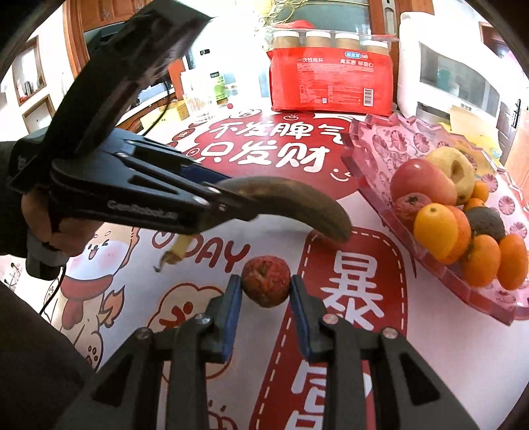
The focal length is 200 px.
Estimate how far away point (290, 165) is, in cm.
25.7
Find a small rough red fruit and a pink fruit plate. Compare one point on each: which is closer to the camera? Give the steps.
Small rough red fruit: at (265, 277), depth ≈ 10.8 cm
Pink fruit plate: at (379, 144), depth ≈ 18.9 cm
Depths: 10.8 < 18.9
Answer: small rough red fruit
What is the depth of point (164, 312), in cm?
14.7
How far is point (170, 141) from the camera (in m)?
0.399
